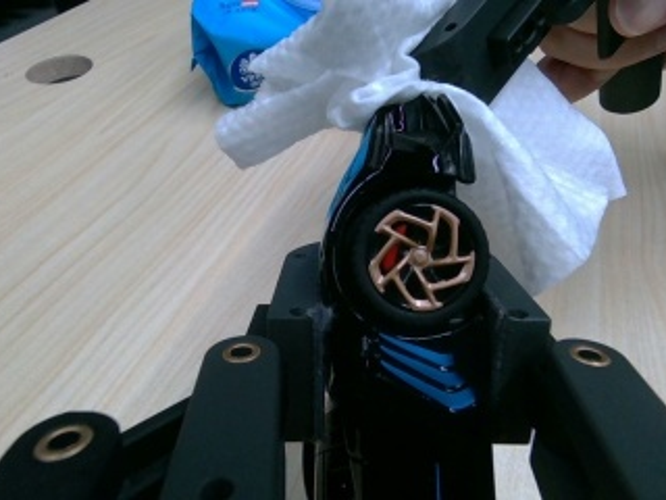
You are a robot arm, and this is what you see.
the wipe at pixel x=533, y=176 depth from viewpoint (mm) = 99
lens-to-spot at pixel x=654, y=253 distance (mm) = 230
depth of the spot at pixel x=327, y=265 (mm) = 83
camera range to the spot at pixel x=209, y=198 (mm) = 261
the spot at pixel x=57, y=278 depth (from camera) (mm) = 224
